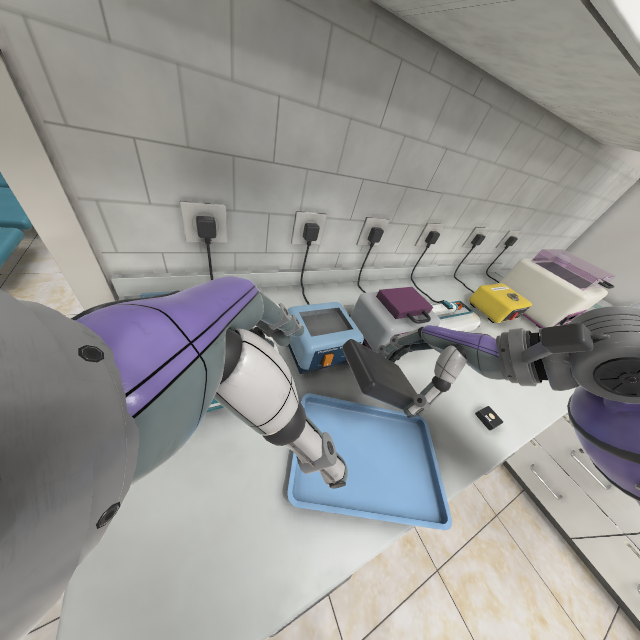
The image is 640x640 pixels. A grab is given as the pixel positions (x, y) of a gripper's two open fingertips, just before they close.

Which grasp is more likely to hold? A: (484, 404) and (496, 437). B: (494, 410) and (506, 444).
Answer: A

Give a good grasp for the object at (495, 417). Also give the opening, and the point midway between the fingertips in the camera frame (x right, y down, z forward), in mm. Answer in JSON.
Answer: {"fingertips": [[479, 403], [496, 435]], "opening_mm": 70, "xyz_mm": [366, 216, 504]}

